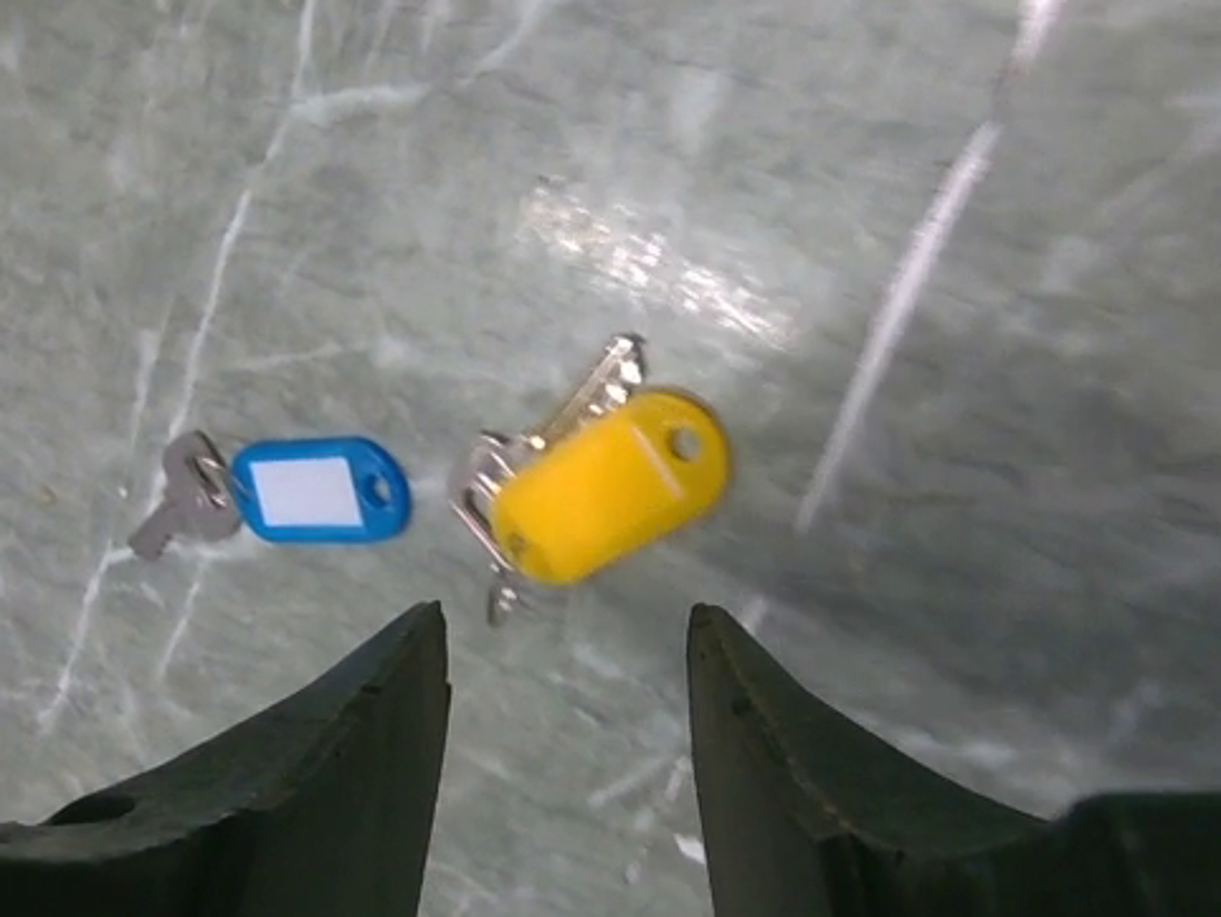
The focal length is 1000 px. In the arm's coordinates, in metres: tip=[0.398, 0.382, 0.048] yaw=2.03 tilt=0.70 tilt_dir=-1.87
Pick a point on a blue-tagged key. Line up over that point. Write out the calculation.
Blue-tagged key: pixel (330, 490)
Where the gripper would land: (657, 553)
Offset right in the image ≈ -0.072 m
Offset up in the image ≈ -0.002 m
Image right, in the arm's axes = (cos(yaw), sin(yaw)) = (cos(2.03), sin(2.03)) = (-0.443, 0.896)
Image up, in the arm's axes = (-sin(yaw), cos(yaw)) = (-0.896, -0.443)
Move = offset right × image right + offset up × image up = -0.072 × (-0.443, 0.896) + (-0.002) × (-0.896, -0.443) = (0.034, -0.064) m
Target = tip + move = (0.398, 0.382) + (0.034, -0.064) = (0.432, 0.318) m
Distance to move = √(0.034² + (-0.064)²) = 0.072 m
Lined up to begin with (within 0.02 m)? 0.072 ≥ 0.02, so no
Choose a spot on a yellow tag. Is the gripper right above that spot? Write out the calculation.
Yellow tag: pixel (639, 472)
Where the gripper would land: (657, 553)
Offset right in the image ≈ -0.001 m
Offset up in the image ≈ 0.017 m
Image right, in the arm's axes = (cos(yaw), sin(yaw)) = (cos(2.03), sin(2.03)) = (-0.443, 0.896)
Image up, in the arm's axes = (-sin(yaw), cos(yaw)) = (-0.896, -0.443)
Move = offset right × image right + offset up × image up = -0.001 × (-0.443, 0.896) + 0.017 × (-0.896, -0.443) = (-0.015, -0.008) m
Target = tip + move = (0.398, 0.382) + (-0.015, -0.008) = (0.383, 0.374) m
Distance to move = √((-0.015)² + (-0.008)²) = 0.017 m
Lined up (within 0.02 m)? 0.017 < 0.02, so yes
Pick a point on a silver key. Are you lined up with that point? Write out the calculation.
Silver key: pixel (201, 502)
Where the gripper would land: (657, 553)
Offset right in the image ≈ -0.117 m
Offset up in the image ≈ -0.015 m (measured in the arm's xy plane; from this camera angle, the point appears above the landing spot)
Image right, in the arm's axes = (cos(yaw), sin(yaw)) = (cos(2.03), sin(2.03)) = (-0.443, 0.896)
Image up, in the arm's axes = (-sin(yaw), cos(yaw)) = (-0.896, -0.443)
Move = offset right × image right + offset up × image up = -0.117 × (-0.443, 0.896) + (-0.015) × (-0.896, -0.443) = (0.065, -0.098) m
Target = tip + move = (0.398, 0.382) + (0.065, -0.098) = (0.463, 0.284) m
Distance to move = √(0.065² + (-0.098)²) = 0.118 m
Lined up (within 0.02 m)? 0.118 ≥ 0.02, so no
